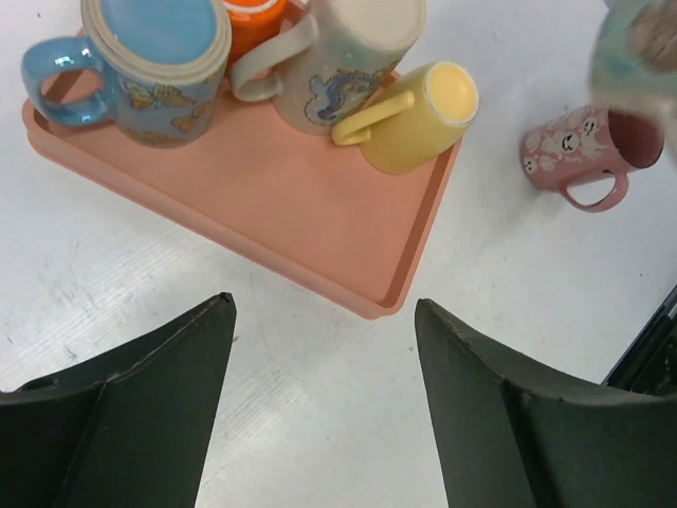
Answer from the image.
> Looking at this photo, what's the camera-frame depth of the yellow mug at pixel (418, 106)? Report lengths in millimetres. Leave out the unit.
329
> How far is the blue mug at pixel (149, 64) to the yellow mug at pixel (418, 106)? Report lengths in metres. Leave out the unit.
0.20
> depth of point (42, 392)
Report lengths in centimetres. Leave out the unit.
7
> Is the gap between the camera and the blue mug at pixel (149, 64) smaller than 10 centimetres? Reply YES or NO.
NO
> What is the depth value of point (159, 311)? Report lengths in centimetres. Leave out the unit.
35
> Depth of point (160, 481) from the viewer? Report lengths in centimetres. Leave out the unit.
9
